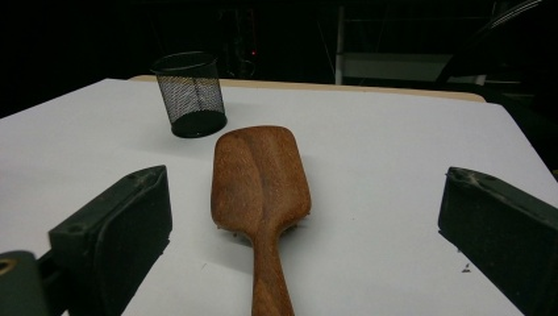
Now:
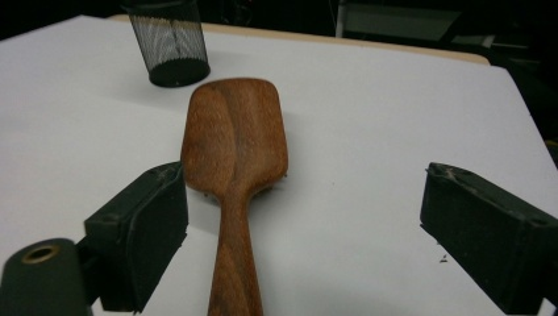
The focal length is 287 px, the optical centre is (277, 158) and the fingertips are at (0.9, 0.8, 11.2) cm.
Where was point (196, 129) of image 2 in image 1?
[224, 174]
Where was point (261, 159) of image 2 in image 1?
[286, 199]
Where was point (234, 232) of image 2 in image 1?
[268, 267]
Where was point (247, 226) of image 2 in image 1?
[279, 261]
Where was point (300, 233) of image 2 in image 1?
[328, 268]
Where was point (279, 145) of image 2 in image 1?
[301, 185]
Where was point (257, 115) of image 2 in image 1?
[278, 158]
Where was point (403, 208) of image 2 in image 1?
[423, 239]
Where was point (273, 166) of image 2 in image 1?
[298, 204]
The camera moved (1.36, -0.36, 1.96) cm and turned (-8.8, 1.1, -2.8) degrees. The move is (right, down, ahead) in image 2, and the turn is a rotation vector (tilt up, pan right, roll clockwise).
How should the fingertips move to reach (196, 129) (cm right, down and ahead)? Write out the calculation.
In image 1: (224, 174)
Lens distortion: small
Without the rotation = (224, 174) rotated by (8.8, -1.1, 2.8) degrees = (218, 127)
Disparity in x = 218 - 196 = 22 px
Pixels from centre = 218 - 277 = -59 px
Depth = (focal length * move right - pixels from centre * move ahead) / disparity = (287 * 1.36 - (-59) * 1.96) / 22 = (390.32 - (-115.64)) / 22 = 505.96 / 22 = 23.0 cm
Right of the camera = (x - centre x) * depth / focal length = (196 - 277) * 23.0 / 287 = -6.5 cm
Down from the camera = (y - centre y) * depth / focal length = (129 - 158) * 23.0 / 287 = -2.3 cm
From the fingertips = (right, down, depth) - fingertips = (-6.5, -2.3, 23.0) - (0.9, 0.8, 11.2) = (-7.4, -3.1, 11.8) cm
Is that point where the fingertips would close? no
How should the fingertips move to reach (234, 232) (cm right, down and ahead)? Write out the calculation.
In image 1: (268, 267)
Lens distortion: small
Without the rotation = (268, 267) rotated by (8.8, -1.1, 2.8) degrees = (259, 218)
Disparity in x = 259 - 234 = 25 px
Pixels from centre = 259 - 277 = -18 px
Depth = (focal length * move right - pixels from centre * move ahead) / disparity = (287 * 1.36 - (-18) * 1.96) / 25 = (390.32 - (-35.28)) / 25 = 425.6 / 25 = 17.0 cm
Right of the camera = (x - centre x) * depth / focal length = (234 - 277) * 17.0 / 287 = -2.5 cm
Down from the camera = (y - centre y) * depth / focal length = (232 - 158) * 17.0 / 287 = 4.4 cm
From the fingertips = (right, down, depth) - fingertips = (-2.5, 4.4, 17.0) - (0.9, 0.8, 11.2) = (-3.4, 3.6, 5.8) cm
Is that point where the fingertips would close? no
